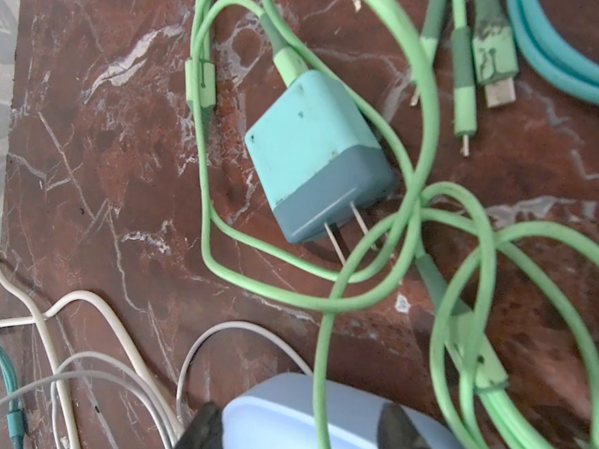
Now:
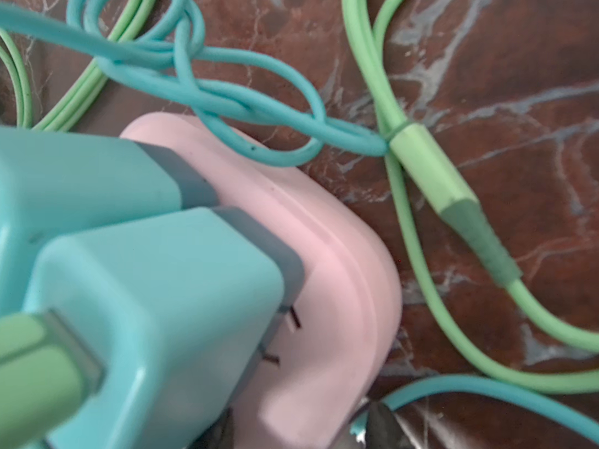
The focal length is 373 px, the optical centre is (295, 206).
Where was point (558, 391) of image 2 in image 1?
out of view
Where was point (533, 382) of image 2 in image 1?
out of view
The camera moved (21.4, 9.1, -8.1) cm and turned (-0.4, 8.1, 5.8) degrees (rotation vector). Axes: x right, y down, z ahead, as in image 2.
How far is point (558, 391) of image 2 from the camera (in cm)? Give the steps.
In image 1: out of view, so can't triangulate
Depth ≈ 8.6 cm
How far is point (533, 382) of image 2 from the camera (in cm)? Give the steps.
In image 1: out of view, so can't triangulate
Depth ≈ 8.8 cm
